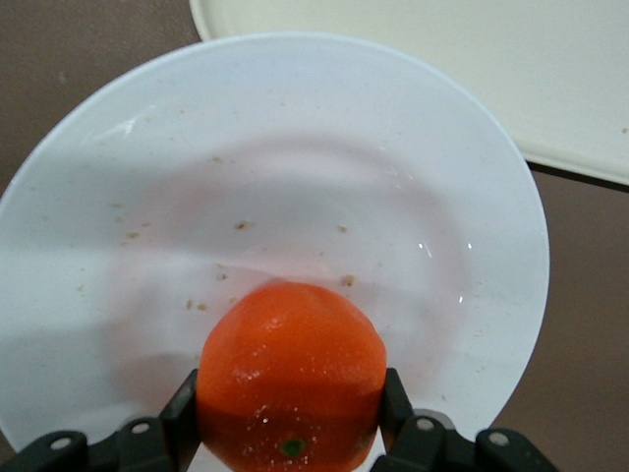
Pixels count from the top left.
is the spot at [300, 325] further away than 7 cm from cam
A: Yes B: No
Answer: A
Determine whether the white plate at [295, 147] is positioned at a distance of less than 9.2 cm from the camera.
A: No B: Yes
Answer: A
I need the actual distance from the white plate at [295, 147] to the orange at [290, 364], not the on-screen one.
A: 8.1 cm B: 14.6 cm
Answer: A
